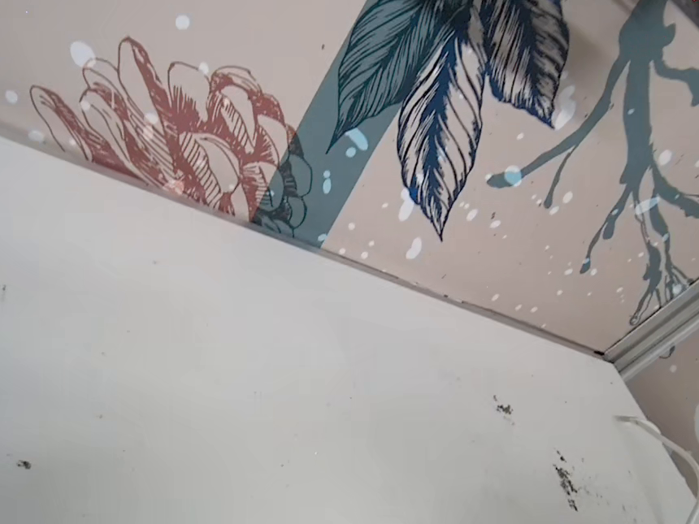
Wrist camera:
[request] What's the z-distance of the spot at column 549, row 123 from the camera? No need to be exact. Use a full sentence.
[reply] The spot at column 549, row 123 sits 611mm from the camera.
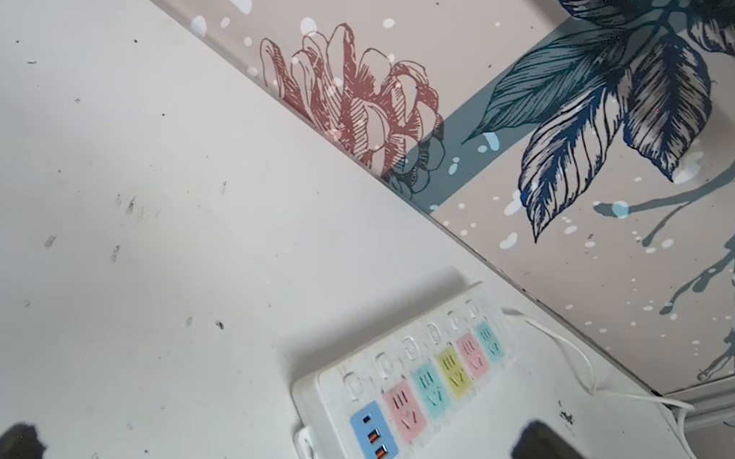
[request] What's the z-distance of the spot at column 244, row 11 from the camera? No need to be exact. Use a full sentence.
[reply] The spot at column 244, row 11 sits 481mm from the camera.
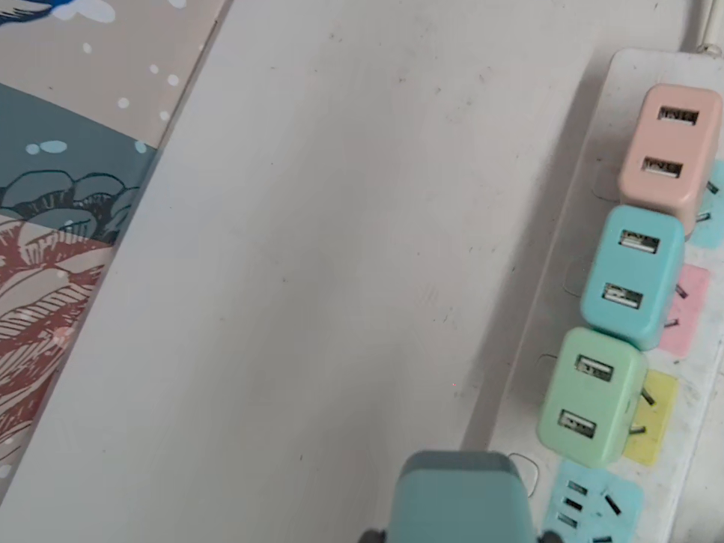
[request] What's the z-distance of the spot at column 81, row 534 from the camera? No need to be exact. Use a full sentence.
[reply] The spot at column 81, row 534 sits 410mm from the camera.
